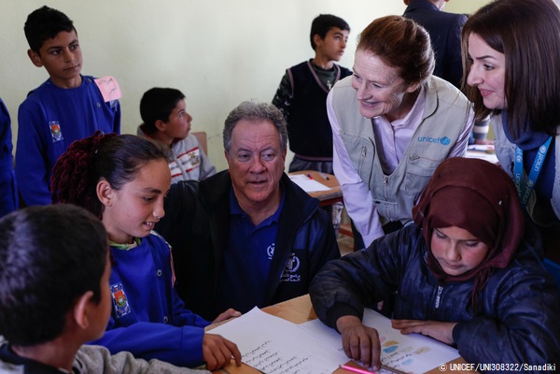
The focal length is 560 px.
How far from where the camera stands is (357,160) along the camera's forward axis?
2.18 m

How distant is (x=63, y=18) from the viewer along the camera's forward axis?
2.90 m

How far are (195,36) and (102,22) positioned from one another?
77 centimetres

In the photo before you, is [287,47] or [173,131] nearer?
[173,131]

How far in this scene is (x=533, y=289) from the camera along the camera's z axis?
1379 mm

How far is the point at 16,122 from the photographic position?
3461 millimetres

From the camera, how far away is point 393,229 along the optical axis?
234 centimetres

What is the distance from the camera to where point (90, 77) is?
3061mm

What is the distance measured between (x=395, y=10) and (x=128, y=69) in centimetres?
318

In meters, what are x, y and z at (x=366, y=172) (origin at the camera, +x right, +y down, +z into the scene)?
(0.33, -0.06, 2.17)

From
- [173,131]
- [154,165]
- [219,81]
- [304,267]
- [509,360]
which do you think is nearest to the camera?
[509,360]

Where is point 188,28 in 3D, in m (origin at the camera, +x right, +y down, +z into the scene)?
(-0.69, -1.18, 4.21)

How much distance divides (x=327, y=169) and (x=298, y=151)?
25 cm

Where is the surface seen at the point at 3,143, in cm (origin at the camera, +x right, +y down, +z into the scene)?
(-135, -21, 276)

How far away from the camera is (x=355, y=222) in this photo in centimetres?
232

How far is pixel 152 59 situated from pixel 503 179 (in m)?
3.13

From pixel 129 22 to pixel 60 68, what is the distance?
3.80ft

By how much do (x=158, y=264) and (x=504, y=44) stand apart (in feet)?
3.80

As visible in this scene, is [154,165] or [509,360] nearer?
[509,360]

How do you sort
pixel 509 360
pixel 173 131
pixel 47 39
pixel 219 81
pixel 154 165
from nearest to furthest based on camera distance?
1. pixel 509 360
2. pixel 154 165
3. pixel 47 39
4. pixel 173 131
5. pixel 219 81

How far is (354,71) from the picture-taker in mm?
2012

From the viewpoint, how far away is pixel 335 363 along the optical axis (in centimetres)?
132

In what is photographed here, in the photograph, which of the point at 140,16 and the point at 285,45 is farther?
the point at 285,45
